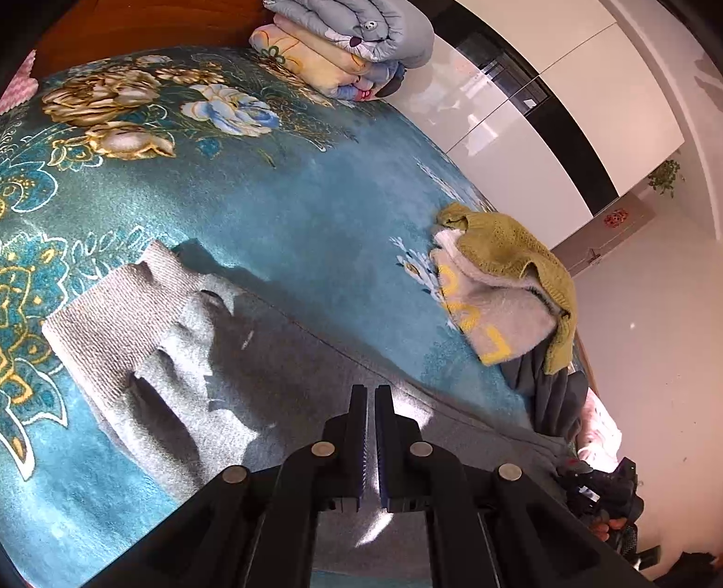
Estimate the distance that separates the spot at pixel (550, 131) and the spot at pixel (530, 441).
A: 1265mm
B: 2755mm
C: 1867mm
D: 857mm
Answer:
C
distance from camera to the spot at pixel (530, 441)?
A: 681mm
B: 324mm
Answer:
B
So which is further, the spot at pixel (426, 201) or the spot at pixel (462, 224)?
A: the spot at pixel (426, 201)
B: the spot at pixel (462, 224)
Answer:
A
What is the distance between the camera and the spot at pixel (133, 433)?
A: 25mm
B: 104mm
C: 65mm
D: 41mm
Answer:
B
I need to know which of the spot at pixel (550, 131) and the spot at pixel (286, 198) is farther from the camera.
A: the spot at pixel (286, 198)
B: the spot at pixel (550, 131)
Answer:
B
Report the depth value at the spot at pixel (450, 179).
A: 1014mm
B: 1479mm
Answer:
A
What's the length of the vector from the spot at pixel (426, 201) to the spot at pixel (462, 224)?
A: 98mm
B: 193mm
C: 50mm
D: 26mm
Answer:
B
